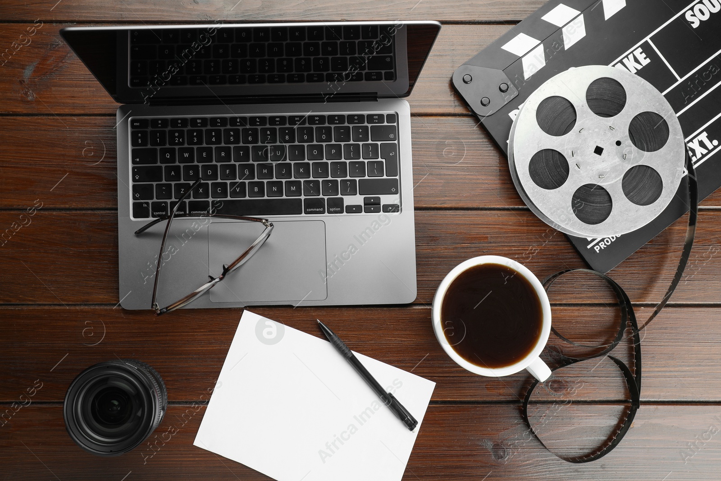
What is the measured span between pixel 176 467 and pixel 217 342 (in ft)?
0.64

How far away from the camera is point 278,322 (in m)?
0.69

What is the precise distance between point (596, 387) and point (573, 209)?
29 cm

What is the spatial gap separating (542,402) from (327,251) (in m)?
0.41

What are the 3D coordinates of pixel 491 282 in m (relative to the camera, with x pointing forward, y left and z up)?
(0.63, -0.18, -0.06)

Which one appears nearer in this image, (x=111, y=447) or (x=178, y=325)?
(x=111, y=447)

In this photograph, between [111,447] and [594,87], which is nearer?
[111,447]

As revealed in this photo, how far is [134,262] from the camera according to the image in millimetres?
671

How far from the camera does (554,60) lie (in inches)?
28.5

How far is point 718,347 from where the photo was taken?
2.38ft

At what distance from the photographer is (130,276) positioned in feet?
2.20

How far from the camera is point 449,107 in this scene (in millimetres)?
723

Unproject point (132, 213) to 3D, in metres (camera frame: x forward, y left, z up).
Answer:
(0.66, 0.34, 0.04)

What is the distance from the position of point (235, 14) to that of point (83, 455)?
0.72 metres

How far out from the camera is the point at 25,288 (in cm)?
70

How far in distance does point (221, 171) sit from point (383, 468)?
0.50 m

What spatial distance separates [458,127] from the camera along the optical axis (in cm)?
72

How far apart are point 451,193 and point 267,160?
29 centimetres

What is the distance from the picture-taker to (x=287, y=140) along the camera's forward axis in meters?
0.68

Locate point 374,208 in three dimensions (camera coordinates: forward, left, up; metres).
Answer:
(0.67, -0.02, 0.05)
